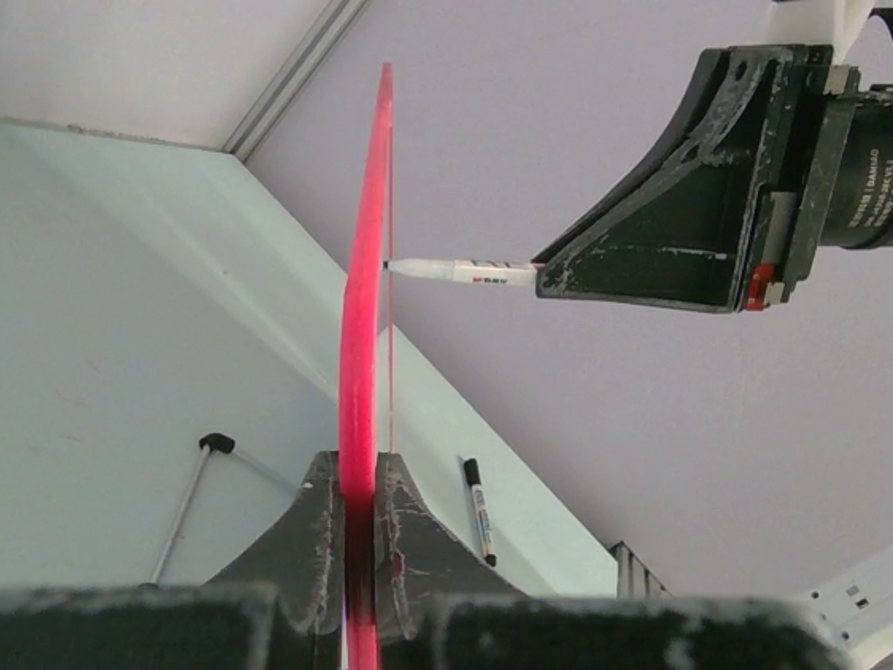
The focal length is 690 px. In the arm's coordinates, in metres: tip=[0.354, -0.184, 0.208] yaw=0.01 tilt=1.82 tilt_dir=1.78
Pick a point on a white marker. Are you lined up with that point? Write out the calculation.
White marker: at (464, 270)
Where the gripper would land if lowered vertically: below the image
Error right in the image: about 0.049 m
Error up in the image: about 0.170 m
Image right, in the arm's axes = (cos(yaw), sin(yaw)) = (cos(0.01), sin(0.01)) = (1.000, 0.010)
Image up, in the arm's axes = (-sin(yaw), cos(yaw)) = (-0.010, 1.000)
Move = error right * image right + error up * image up = 0.049 * (1.000, 0.010) + 0.170 * (-0.010, 1.000) = (0.047, 0.170) m
Goal = tip + move = (0.354, -0.184) + (0.047, 0.170) = (0.401, -0.014) m
Distance to move = sqrt(0.047^2 + 0.170^2) = 0.176 m
Lined up (within 0.02 m)? 0.176 >= 0.02, so no
